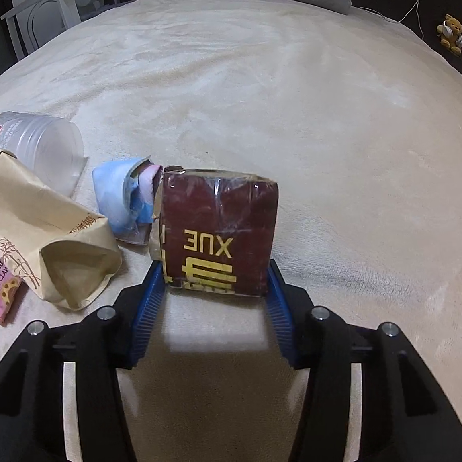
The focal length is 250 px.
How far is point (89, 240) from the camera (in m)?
0.105
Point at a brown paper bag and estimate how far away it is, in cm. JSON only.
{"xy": [61, 247], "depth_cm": 9.8}
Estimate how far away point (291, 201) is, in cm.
14.6
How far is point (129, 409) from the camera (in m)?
0.084
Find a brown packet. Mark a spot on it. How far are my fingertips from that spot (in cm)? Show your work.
Where the fingertips would meet: pixel (213, 275), depth ≈ 12.9 cm
Brown packet: pixel (217, 219), depth ≈ 9.1 cm
Forward = object depth - fingertip depth = 9.1 - 12.9 = -3.8 cm
Right of the fingertips ≈ 0.1 cm
Down from the fingertips ≈ -3.2 cm
Total distance = √(forward² + right² + down²) = √((-3.8)² + 0.1² + (-3.2)²) = 5.0 cm
